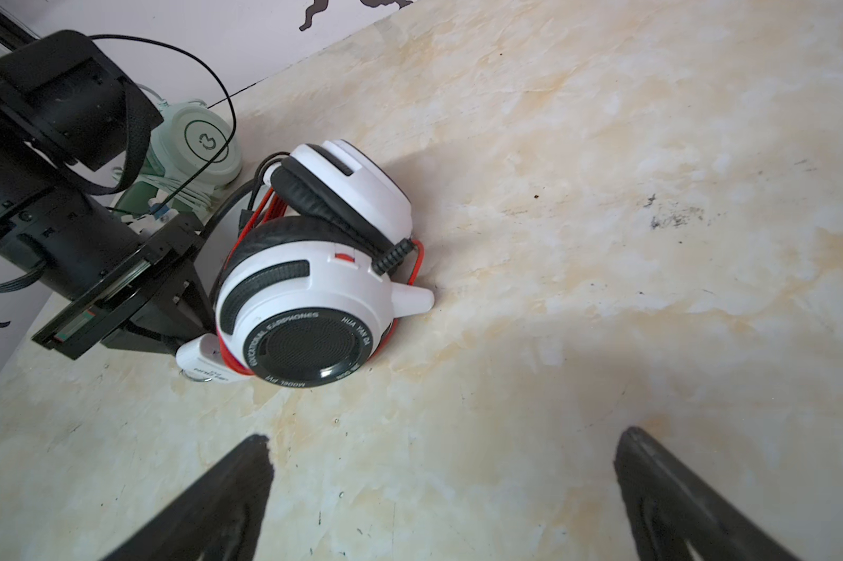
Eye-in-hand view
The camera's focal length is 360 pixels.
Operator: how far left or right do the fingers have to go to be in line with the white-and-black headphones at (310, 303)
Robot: 2.5 inches to the left.
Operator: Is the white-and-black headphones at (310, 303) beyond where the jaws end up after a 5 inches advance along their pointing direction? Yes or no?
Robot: No.
